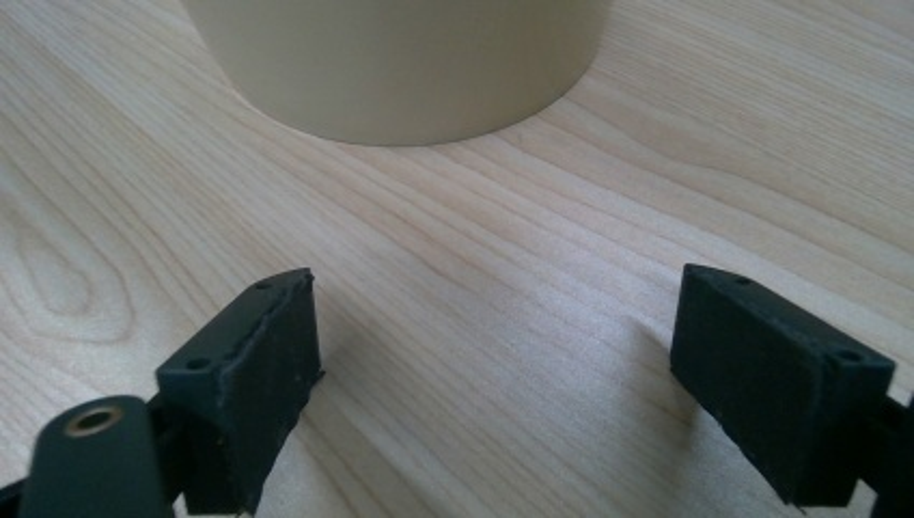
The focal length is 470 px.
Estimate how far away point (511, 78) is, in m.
0.123
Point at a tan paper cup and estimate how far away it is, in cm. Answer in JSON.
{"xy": [397, 72], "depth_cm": 11.2}
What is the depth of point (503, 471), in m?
0.091
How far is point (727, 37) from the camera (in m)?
0.156
